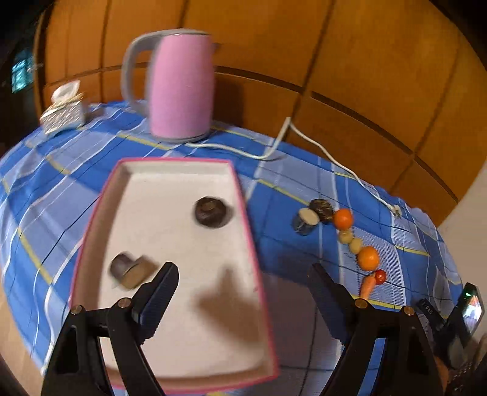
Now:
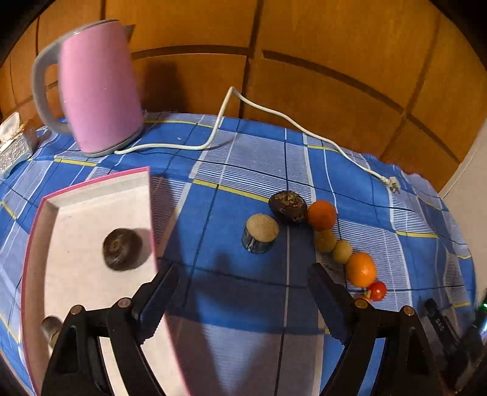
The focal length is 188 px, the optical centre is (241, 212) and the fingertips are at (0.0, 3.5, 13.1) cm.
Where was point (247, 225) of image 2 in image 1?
[299, 213]
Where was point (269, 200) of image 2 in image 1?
[309, 202]
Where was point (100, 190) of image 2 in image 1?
[182, 168]
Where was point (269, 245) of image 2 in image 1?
[311, 230]
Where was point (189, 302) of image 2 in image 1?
[259, 256]
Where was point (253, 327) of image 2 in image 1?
[299, 281]
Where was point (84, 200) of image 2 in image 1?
[164, 172]
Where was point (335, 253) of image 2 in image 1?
[351, 245]
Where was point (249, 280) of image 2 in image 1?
[296, 249]
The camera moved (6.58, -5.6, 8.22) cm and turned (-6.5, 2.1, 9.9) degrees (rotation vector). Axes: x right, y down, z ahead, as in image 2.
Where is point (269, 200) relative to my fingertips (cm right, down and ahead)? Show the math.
In image 1: (309, 202)
Lens distortion: too large to triangulate
Depth by eye: about 22.9 cm
Right of the camera = (x - centre x) * depth / focal length = (269 - 241) * 22.9 / 188 = 3.4 cm
Down from the camera = (y - centre y) * depth / focal length = (200 - 212) * 22.9 / 188 = -1.5 cm
Offset = (right, down, depth) - fingertips = (3.4, -1.5, 22.9) - (0.0, 3.5, 13.1) = (3.4, -5.0, 9.8) cm
Between the fingers? no
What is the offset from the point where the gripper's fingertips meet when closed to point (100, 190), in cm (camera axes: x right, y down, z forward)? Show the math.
In image 1: (182, 168)
Lens distortion: too large to triangulate
Depth by eye: about 19.3 cm
Right of the camera: about -18.6 cm
Down from the camera: about -2.8 cm
Offset = (right, down, depth) - fingertips = (-18.6, -2.8, 19.3) - (0.0, 3.5, 13.1) = (-18.6, -6.3, 6.2) cm
Between the fingers? no
